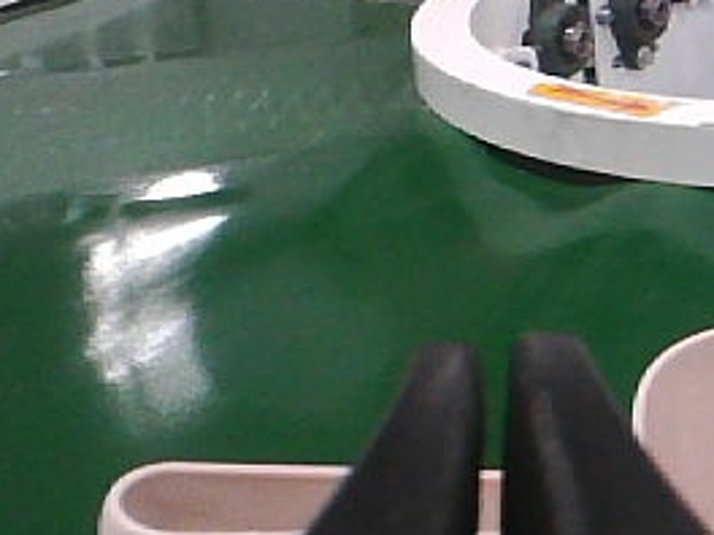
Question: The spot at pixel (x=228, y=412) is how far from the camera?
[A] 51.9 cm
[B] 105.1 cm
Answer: A

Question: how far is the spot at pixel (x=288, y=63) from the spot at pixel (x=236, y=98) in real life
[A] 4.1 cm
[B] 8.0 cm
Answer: B

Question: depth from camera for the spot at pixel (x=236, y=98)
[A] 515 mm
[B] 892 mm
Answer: B

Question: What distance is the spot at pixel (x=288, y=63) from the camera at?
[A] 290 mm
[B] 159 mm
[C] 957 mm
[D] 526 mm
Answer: C

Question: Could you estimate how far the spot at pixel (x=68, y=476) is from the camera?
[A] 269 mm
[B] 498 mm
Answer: B

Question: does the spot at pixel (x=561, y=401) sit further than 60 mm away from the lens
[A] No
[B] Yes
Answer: B

